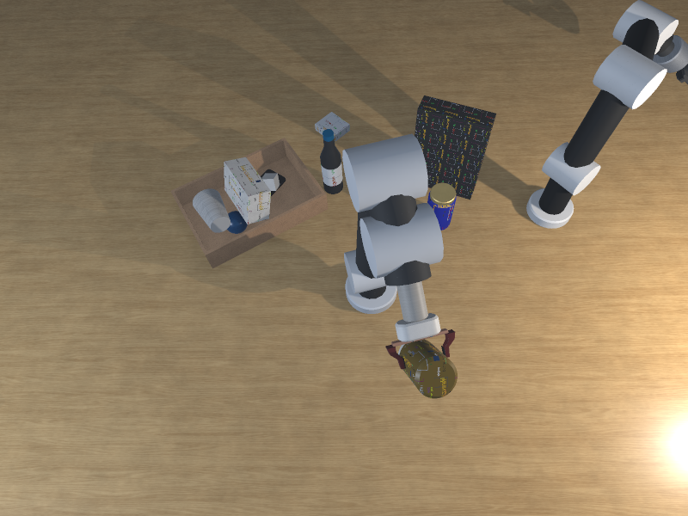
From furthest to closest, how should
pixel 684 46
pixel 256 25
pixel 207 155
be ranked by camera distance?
pixel 256 25 > pixel 207 155 > pixel 684 46

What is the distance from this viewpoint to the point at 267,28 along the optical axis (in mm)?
1946

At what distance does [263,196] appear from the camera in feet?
4.48

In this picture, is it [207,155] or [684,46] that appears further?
[207,155]

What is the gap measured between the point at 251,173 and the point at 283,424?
682 millimetres

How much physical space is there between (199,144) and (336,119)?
18.25 inches

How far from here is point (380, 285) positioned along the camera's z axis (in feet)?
4.00

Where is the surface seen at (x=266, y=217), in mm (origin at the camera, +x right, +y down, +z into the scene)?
(-222, -116, 1427)

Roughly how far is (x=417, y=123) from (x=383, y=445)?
2.670ft

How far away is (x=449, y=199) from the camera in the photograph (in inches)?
52.55

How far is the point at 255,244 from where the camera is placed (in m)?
1.44

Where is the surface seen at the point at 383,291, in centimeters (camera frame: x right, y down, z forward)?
(10.5, 8.7, 130.9)

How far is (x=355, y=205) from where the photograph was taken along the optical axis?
2.743ft

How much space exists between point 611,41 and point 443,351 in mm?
1552

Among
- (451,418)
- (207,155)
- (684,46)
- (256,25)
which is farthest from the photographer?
(256,25)

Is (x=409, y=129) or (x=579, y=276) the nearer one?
(x=579, y=276)

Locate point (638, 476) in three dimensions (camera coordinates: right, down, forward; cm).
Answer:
(65.1, 48.2, 110.6)

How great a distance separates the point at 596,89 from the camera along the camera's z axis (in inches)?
67.03

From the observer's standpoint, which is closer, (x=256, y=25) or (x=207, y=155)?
(x=207, y=155)

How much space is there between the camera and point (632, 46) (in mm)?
1110

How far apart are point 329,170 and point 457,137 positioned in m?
0.37

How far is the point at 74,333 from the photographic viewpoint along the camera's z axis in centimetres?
133.9

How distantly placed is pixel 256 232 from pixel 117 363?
495 millimetres
